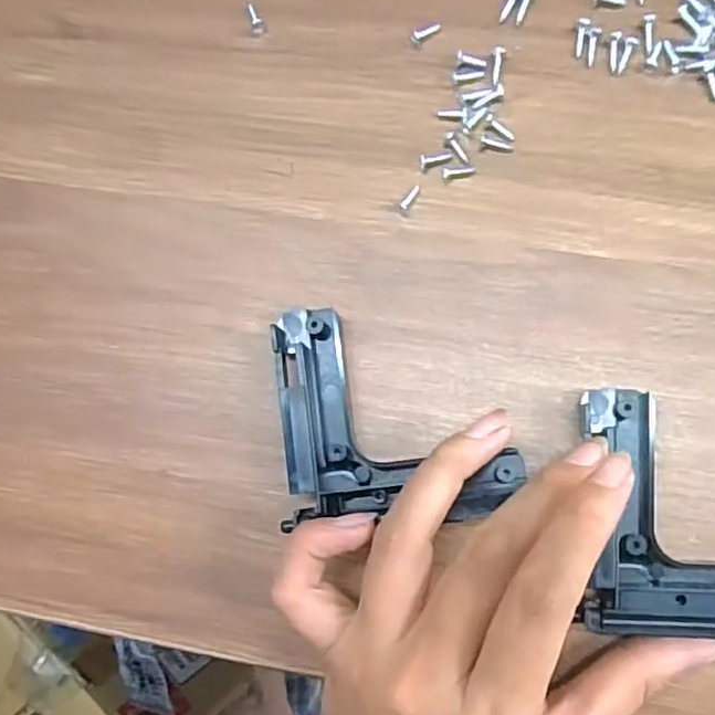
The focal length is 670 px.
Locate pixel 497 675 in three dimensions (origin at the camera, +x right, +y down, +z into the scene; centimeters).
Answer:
(3.5, 7.9, 15.4)

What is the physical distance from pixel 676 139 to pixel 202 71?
163 millimetres

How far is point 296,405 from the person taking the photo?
21.3 centimetres

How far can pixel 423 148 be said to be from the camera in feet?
0.778

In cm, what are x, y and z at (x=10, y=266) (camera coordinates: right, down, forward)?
(-12.6, -3.1, 25.4)

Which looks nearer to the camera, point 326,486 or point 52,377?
point 326,486

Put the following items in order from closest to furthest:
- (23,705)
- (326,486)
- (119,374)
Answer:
1. (326,486)
2. (119,374)
3. (23,705)

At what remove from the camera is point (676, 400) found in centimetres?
21.1

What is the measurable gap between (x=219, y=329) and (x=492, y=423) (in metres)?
0.103

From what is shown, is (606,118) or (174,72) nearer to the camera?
(606,118)

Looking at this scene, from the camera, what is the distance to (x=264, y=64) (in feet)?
0.827

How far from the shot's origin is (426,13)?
246mm

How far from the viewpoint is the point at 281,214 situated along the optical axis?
0.242 meters

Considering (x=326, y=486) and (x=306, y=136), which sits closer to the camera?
(x=326, y=486)

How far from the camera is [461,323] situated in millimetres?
226

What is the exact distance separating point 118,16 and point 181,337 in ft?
0.383

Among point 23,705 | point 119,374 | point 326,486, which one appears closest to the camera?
point 326,486

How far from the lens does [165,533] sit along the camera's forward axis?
0.226 m

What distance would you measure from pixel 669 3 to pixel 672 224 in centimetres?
7.2

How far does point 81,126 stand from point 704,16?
0.214 meters

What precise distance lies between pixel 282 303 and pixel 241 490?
66 millimetres

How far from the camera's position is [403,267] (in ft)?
0.760

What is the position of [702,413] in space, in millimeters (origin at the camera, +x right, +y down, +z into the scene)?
(111, 19, 210)
